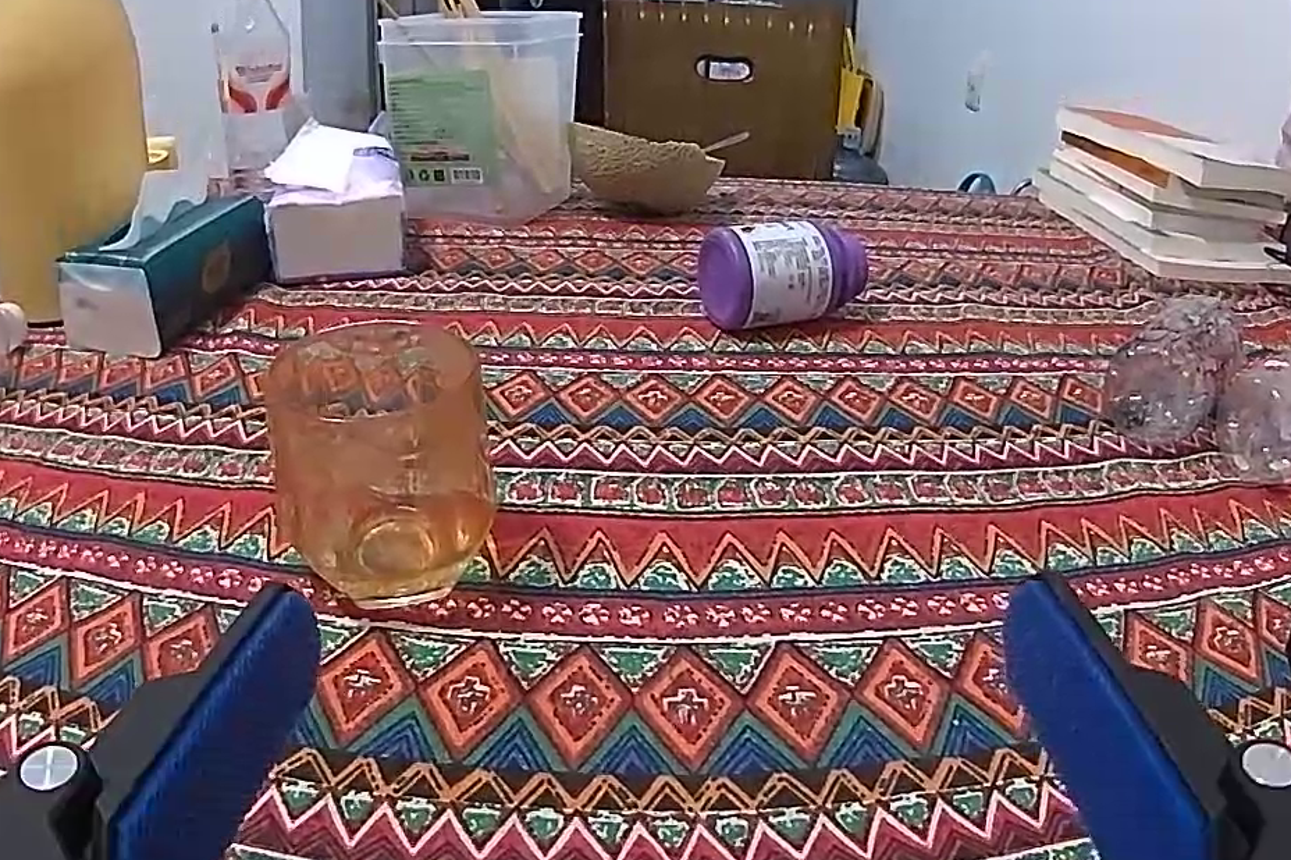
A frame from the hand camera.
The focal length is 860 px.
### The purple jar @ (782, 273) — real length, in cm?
I'd guess 11.0 cm.

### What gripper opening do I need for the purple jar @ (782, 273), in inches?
About 2.6 in.

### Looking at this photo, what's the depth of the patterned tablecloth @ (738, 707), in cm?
25.8 cm.

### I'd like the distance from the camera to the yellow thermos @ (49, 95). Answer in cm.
Estimated at 44.8 cm.

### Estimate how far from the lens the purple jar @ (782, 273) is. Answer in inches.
It's 19.7 in away.

